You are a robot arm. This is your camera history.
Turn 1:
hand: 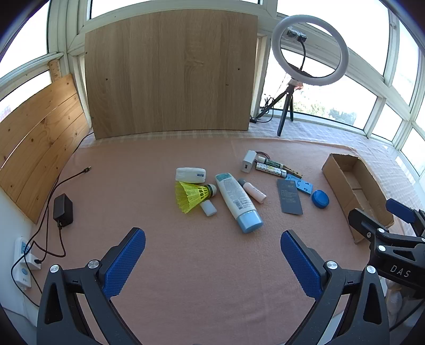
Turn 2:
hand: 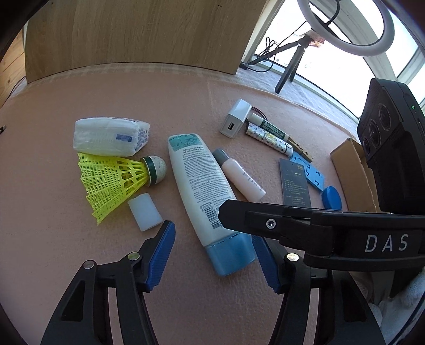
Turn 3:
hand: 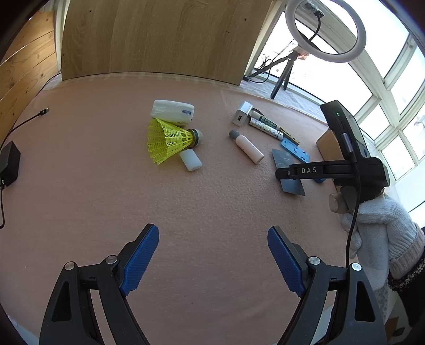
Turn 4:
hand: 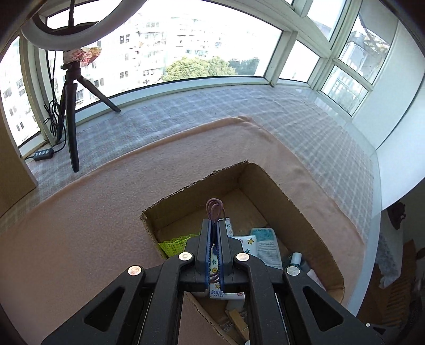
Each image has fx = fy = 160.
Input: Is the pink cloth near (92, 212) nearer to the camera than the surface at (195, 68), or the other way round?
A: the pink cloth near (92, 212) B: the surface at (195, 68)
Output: A: the pink cloth near (92, 212)
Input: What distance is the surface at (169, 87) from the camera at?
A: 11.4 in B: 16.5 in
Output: B: 16.5 in
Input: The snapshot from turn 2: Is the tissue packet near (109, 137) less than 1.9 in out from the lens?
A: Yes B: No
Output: B: No
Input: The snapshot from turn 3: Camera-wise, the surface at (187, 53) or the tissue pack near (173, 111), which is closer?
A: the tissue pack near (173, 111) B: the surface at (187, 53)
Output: A: the tissue pack near (173, 111)
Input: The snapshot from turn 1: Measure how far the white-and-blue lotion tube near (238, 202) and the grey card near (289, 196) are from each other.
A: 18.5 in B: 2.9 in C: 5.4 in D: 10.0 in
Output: C: 5.4 in
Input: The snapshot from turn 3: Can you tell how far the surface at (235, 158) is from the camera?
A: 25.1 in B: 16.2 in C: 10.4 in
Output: C: 10.4 in
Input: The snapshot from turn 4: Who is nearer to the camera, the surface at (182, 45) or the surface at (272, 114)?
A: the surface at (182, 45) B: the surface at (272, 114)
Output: A: the surface at (182, 45)
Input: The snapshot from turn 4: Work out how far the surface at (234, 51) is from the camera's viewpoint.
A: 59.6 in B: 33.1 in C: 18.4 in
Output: C: 18.4 in
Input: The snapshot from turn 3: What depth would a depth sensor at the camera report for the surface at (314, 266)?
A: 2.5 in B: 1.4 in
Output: A: 2.5 in
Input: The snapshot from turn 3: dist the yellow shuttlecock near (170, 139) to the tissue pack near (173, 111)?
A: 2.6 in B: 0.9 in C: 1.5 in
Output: C: 1.5 in
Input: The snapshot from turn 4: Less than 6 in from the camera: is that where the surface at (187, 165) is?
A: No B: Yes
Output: A: No
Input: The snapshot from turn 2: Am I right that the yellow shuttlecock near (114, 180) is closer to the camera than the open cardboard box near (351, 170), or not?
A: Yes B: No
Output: A: Yes
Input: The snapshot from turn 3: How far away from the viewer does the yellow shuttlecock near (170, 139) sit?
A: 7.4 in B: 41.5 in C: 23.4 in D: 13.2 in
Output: A: 7.4 in
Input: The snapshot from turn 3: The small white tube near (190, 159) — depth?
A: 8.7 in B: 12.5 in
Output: A: 8.7 in
